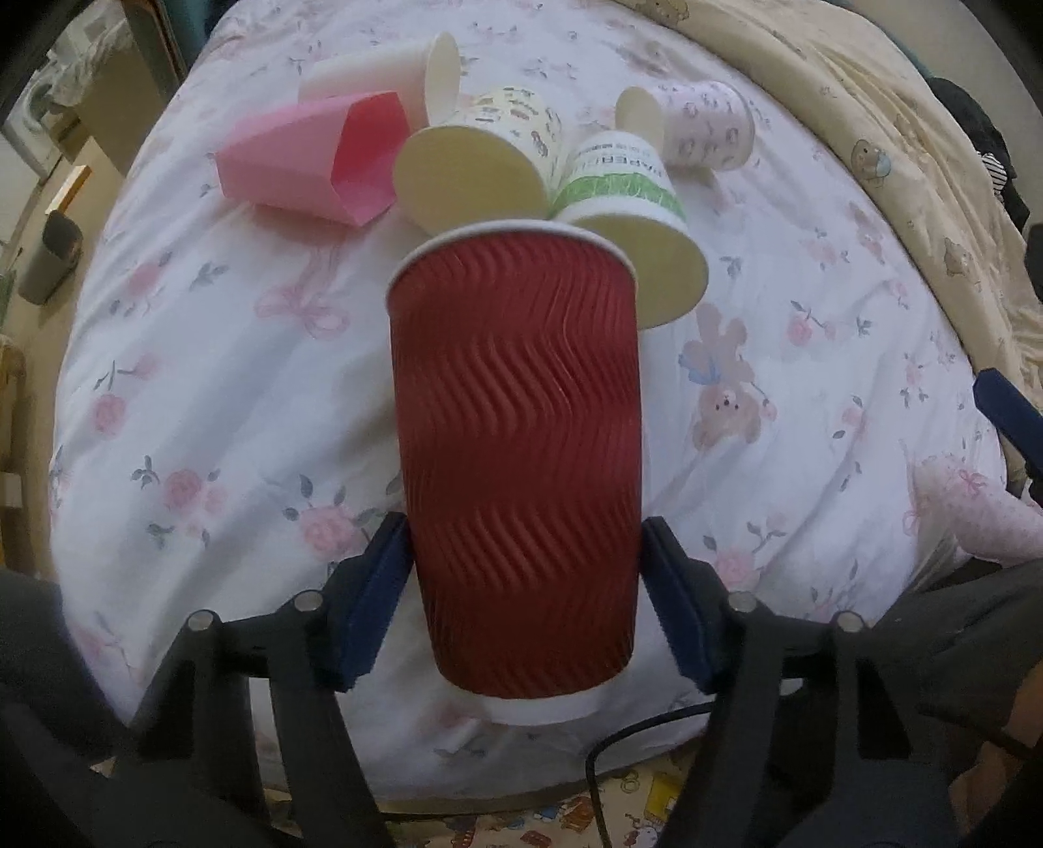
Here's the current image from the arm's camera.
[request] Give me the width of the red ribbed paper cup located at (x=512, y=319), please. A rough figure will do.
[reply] 7 centimeters
